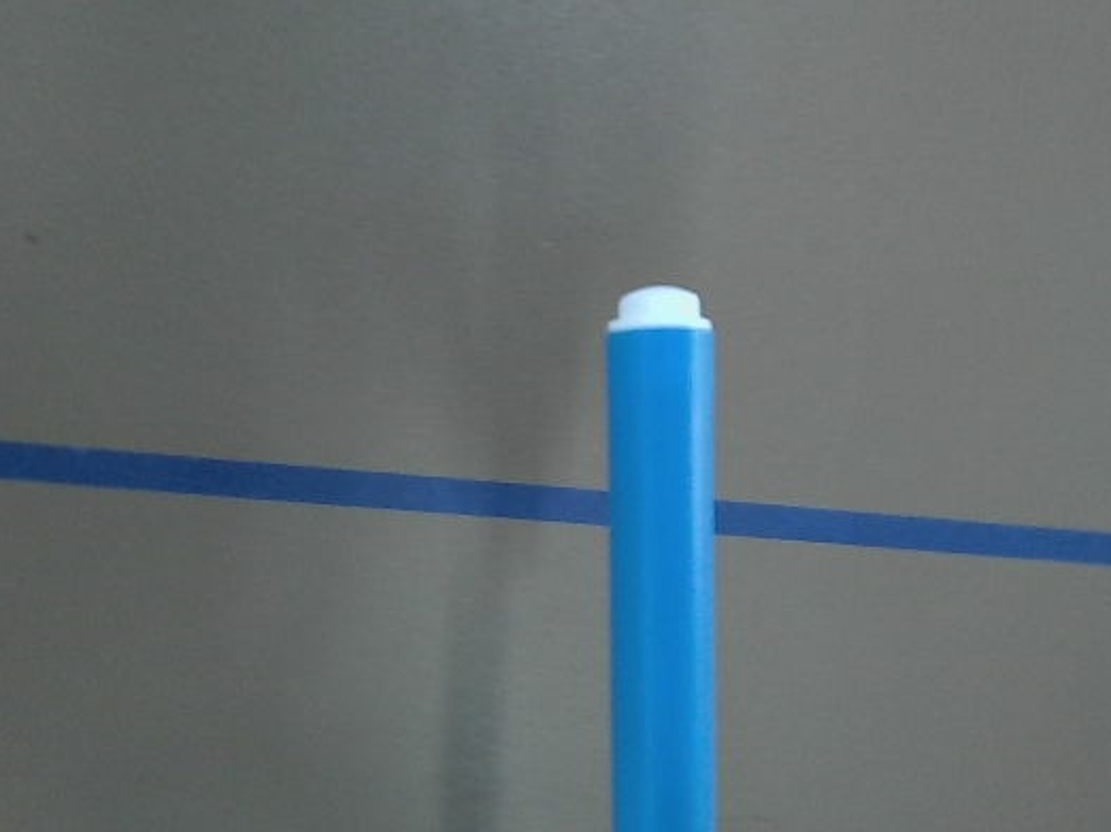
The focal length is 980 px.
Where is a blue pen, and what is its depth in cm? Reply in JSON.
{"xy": [658, 335], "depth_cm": 13.6}
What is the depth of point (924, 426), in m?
0.307
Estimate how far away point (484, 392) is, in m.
0.278
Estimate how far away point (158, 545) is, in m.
0.266
